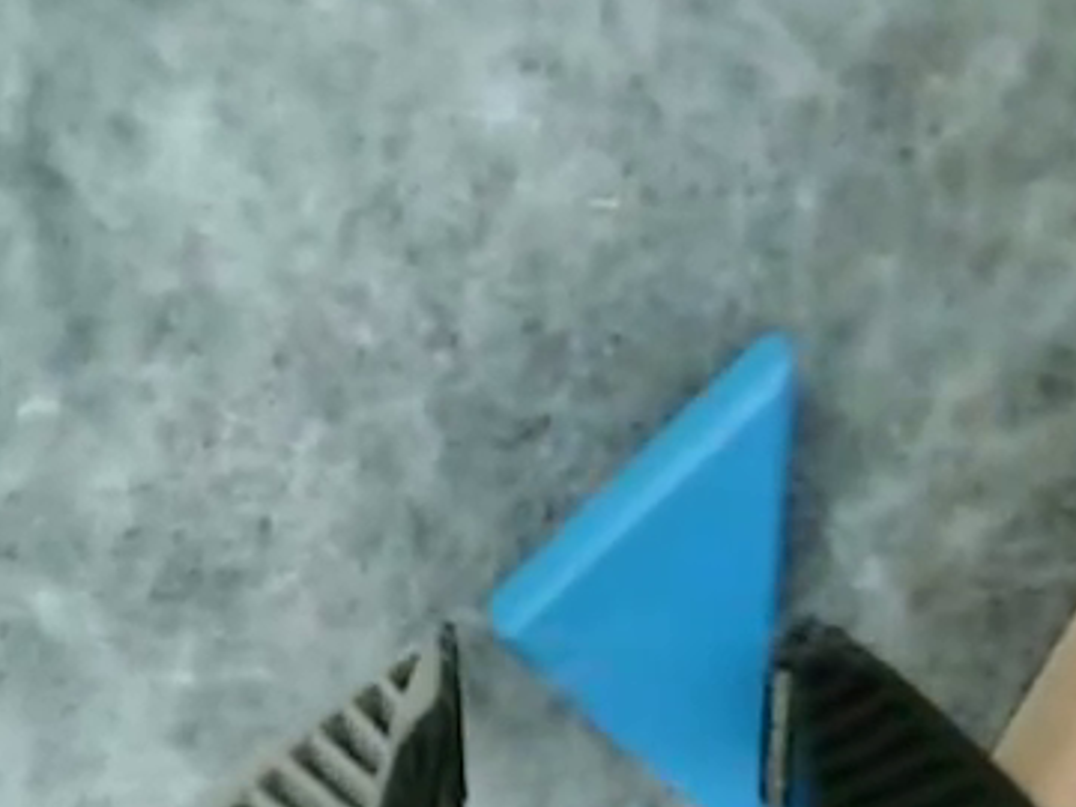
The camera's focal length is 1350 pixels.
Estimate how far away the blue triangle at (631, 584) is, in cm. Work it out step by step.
True span ≈ 2.4 cm
Opposite edges: (508, 576), (779, 595)
Span in pixels = √((779 - 508)² + (595 - 576)²) = 272 px
Depth = focal length × true span / span in pixels = 1350 × 2.4 / 272 = 11.9 cm
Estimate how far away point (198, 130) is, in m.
0.11
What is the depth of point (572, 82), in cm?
10.5
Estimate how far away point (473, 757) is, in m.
0.13
